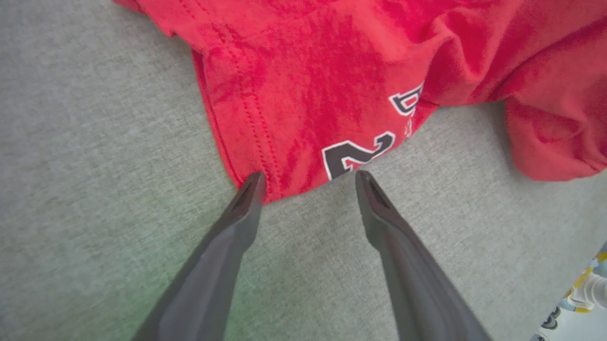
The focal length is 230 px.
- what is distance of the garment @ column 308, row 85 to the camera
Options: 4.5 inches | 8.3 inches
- 4.5 inches
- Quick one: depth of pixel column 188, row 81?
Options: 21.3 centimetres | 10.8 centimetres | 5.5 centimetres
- 10.8 centimetres
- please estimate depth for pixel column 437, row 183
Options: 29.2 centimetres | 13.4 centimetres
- 13.4 centimetres
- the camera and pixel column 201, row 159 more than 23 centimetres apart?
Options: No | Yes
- No
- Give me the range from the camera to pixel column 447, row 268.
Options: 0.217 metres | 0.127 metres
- 0.127 metres
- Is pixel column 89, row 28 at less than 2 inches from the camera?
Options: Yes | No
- No
